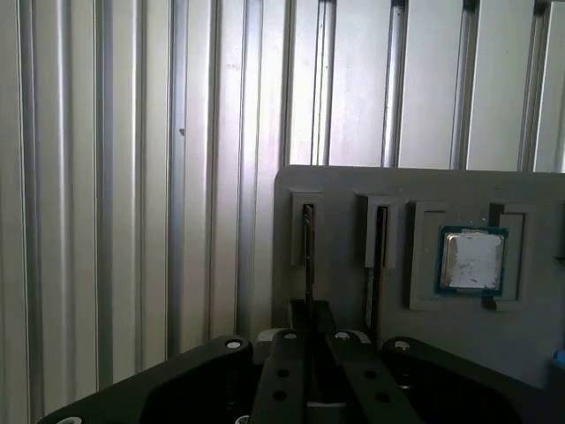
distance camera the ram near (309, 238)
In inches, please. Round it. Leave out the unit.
7

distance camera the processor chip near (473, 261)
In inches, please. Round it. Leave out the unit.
7

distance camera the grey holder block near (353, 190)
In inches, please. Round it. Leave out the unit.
7

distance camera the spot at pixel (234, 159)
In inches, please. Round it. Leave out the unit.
8

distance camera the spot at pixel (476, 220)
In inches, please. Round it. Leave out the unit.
7

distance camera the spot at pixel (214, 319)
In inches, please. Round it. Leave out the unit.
8

